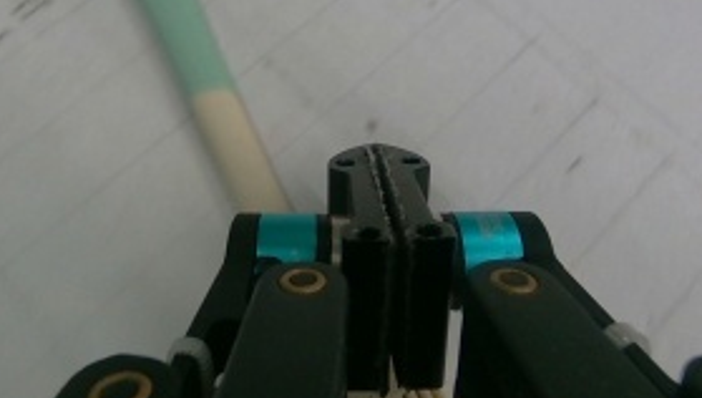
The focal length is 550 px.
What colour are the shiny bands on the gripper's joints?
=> Teal blue
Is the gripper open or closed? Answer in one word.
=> Closed
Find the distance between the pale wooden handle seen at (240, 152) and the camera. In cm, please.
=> 11.5
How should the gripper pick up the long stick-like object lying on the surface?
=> Line the jaws up across its narrow width and close them gently around it.
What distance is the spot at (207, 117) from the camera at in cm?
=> 11.7
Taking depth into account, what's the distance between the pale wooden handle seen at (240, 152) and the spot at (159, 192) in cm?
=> 1.9
